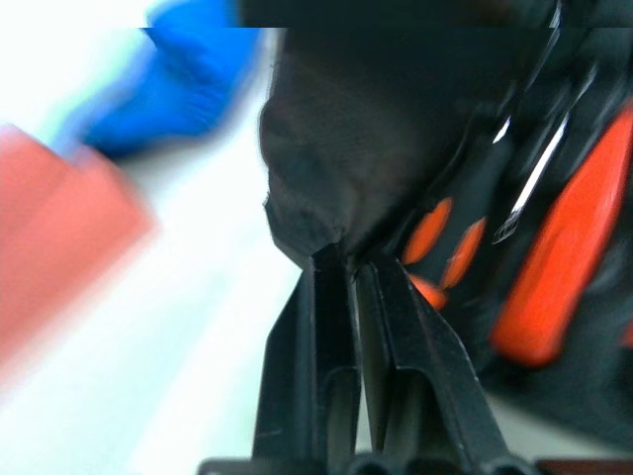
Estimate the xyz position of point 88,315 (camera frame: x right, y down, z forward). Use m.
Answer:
(-0.131, 0.044, 0.225)

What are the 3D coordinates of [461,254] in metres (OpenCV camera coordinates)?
(0.045, 0.005, 0.119)

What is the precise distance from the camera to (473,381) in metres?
0.061

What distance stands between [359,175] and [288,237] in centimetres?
4.0

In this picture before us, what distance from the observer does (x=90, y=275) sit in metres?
0.250

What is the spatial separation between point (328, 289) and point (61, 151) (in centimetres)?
28.6

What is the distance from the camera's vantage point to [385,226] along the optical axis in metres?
0.091

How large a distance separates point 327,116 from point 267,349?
0.170 feet

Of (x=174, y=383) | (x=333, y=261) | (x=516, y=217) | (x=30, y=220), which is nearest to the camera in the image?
(x=333, y=261)

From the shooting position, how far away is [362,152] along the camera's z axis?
8.5 cm

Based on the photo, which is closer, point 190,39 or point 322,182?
point 322,182

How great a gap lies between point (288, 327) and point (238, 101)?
26.9 cm

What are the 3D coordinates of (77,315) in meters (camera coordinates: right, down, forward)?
(-0.141, 0.045, 0.230)

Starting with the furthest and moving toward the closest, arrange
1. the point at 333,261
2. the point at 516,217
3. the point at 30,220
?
the point at 30,220 → the point at 516,217 → the point at 333,261

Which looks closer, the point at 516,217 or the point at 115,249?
the point at 516,217

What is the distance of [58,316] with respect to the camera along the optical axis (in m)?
0.238

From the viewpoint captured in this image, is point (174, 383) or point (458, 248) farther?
point (174, 383)

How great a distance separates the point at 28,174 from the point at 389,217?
0.276 metres

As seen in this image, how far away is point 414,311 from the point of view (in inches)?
2.79

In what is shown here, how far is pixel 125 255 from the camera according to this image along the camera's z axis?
24.4cm

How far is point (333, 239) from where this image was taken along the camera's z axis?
3.88 inches

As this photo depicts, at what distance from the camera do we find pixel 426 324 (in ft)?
0.226

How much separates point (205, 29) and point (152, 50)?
3.9cm
